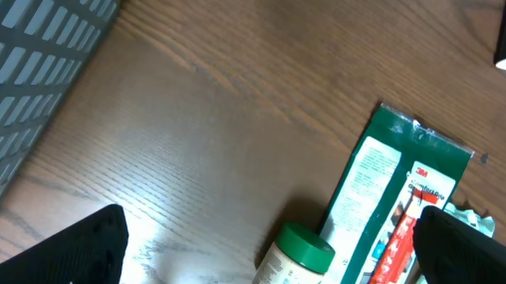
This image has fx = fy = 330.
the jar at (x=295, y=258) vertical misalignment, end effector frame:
down 21.9 centimetres
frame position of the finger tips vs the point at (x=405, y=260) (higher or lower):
higher
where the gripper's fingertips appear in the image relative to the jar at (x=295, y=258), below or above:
above
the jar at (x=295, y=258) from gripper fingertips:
27.5 centimetres
